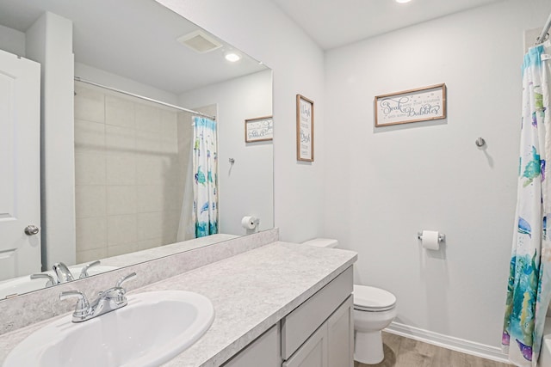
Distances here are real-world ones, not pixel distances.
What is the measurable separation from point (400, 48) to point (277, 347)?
2.33 m

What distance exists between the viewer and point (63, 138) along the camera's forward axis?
889 millimetres

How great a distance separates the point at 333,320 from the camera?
51.6 inches

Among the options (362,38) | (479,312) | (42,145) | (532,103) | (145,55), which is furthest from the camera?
(362,38)

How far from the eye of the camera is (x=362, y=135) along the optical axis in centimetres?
243

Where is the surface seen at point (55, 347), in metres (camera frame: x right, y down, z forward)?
(-0.54, 0.40, 0.68)

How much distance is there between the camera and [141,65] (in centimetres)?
115

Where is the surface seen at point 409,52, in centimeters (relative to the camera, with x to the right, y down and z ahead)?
(107, -104, 221)

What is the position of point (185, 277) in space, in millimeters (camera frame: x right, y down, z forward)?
(-382, 398, 1182)

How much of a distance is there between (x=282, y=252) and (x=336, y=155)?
4.17 ft

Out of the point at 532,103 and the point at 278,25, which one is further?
the point at 278,25

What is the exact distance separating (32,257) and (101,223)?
213mm

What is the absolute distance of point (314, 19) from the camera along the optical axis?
2.12 m

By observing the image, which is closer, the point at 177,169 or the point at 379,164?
the point at 177,169

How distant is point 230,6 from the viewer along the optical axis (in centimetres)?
154

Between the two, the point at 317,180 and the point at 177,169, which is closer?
the point at 177,169

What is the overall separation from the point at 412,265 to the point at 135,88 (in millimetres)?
2227

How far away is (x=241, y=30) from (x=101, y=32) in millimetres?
842

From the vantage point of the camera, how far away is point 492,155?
1.93 m

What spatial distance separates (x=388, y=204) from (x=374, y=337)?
1.01 m

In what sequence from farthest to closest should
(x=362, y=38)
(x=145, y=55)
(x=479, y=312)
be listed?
(x=362, y=38) > (x=479, y=312) > (x=145, y=55)

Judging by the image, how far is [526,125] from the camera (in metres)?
1.66

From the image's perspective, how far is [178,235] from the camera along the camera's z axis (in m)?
1.26
